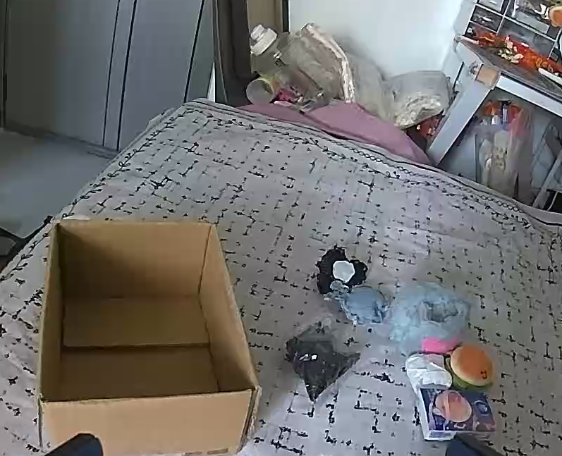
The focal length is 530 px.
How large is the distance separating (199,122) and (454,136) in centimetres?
55.1

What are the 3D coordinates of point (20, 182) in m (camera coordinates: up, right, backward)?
(0.166, -0.802, -1.492)

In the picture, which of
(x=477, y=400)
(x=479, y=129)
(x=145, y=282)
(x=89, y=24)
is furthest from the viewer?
(x=89, y=24)

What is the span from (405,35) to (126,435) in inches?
50.28

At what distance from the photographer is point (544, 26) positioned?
1.104 metres

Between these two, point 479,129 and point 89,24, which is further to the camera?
point 89,24

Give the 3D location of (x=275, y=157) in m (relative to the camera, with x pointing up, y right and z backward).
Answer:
(0.115, -0.009, -0.854)

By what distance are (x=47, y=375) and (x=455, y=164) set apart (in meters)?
1.325

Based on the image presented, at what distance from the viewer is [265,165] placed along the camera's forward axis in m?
0.827

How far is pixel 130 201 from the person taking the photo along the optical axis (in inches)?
26.49

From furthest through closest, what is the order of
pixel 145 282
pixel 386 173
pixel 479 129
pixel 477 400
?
pixel 479 129 > pixel 386 173 > pixel 145 282 > pixel 477 400

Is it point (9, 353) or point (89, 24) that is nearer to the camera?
point (9, 353)

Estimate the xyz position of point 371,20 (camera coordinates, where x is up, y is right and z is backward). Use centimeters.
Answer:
(56.8, 24.2, -133.9)

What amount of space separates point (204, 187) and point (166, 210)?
0.267 feet

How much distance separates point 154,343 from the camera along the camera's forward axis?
1.578ft

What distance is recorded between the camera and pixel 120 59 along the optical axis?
154.6 cm

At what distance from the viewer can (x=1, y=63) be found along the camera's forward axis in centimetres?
160.9

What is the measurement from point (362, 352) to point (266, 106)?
67.1 centimetres

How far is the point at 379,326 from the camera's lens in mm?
574

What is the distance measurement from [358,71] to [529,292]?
26.80 inches

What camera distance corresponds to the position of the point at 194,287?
538 mm

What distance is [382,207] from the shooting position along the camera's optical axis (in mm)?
807

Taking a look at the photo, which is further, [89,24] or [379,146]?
[89,24]
